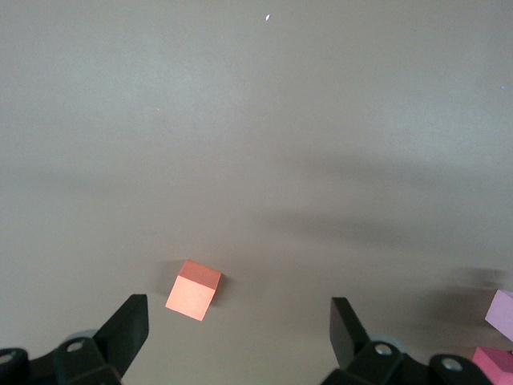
Suppose you drive the end effector forward by 0.8 meters. Would you still come up short of the small matte pink foam cube at (196, 282)? (yes/no)
No
Quick one: is the small matte pink foam cube at (196, 282) leftward of the tool tip? (yes/no)
Yes
